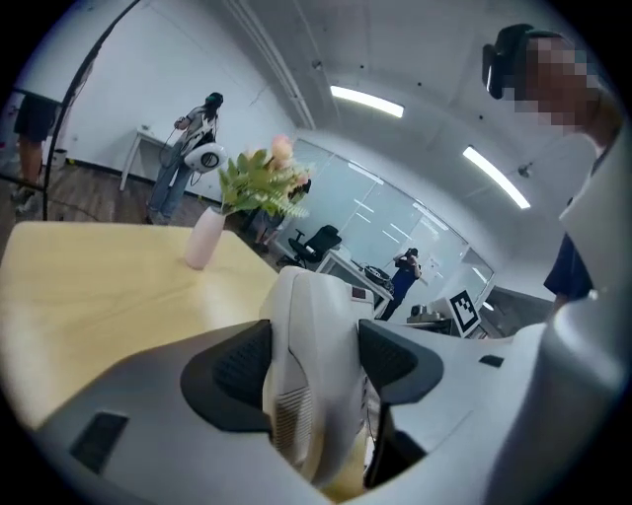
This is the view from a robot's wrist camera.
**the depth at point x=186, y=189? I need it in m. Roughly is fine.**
approx. 2.3 m

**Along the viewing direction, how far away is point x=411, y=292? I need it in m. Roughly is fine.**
approx. 2.6 m

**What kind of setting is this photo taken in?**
An indoor office or lab

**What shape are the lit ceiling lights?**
Long, thin rectangles

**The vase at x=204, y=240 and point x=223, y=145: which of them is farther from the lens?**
point x=223, y=145

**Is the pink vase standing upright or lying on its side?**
Standing upright

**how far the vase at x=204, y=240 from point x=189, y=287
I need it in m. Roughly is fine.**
approx. 0.1 m

